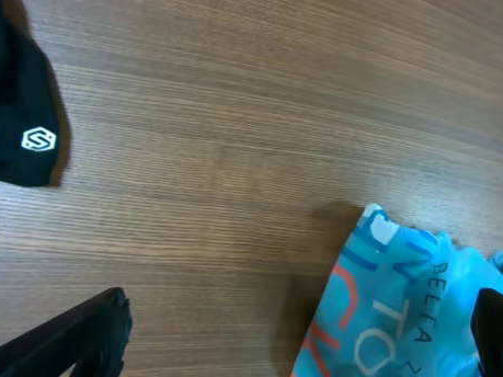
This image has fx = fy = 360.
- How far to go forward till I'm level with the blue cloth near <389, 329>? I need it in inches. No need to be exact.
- about 6 inches
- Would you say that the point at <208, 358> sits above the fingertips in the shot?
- no
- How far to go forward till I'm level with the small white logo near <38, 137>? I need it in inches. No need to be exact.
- about 6 inches
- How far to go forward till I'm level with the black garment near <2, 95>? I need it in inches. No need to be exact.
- about 6 inches
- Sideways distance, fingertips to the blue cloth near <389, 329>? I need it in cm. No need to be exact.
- 8 centimetres right
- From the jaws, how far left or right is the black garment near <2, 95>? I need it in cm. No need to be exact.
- 20 centimetres left
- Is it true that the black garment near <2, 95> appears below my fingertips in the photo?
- no
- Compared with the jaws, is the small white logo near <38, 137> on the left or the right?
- left
